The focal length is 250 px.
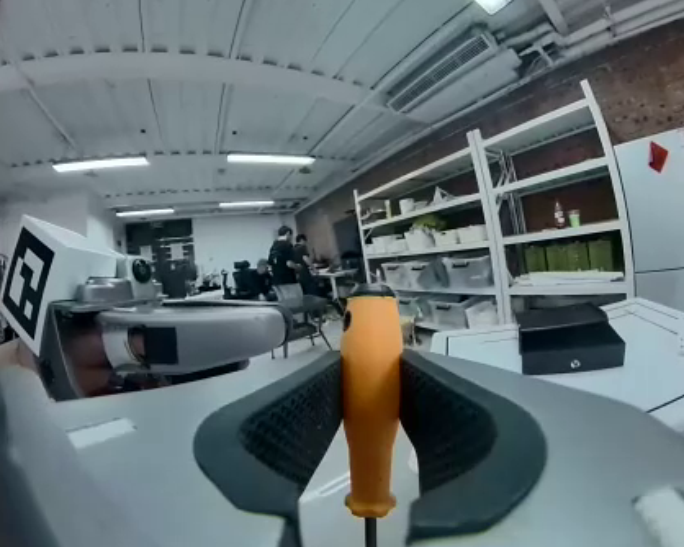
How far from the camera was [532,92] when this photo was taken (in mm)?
1625

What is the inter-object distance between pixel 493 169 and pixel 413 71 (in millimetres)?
1386

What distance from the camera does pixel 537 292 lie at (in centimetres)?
161.6

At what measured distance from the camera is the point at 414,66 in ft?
6.348

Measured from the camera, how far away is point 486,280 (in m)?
2.011

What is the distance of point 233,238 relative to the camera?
5.311 meters

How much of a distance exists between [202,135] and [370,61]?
240.6 cm

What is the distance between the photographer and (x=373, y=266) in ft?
12.462

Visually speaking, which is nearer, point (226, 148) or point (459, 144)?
point (459, 144)

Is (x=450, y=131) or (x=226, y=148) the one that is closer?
(x=450, y=131)

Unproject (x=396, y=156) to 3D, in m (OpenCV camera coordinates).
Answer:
(0.844, -1.827, 3.537)

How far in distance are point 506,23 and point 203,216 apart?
19.730ft

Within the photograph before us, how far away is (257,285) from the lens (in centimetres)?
439.3

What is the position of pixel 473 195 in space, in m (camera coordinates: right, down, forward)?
(1.167, -0.666, 1.934)

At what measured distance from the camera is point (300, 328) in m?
2.875

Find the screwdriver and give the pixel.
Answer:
(373,408)

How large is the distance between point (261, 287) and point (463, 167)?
371.7 cm

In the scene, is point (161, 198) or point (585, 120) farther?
point (161, 198)
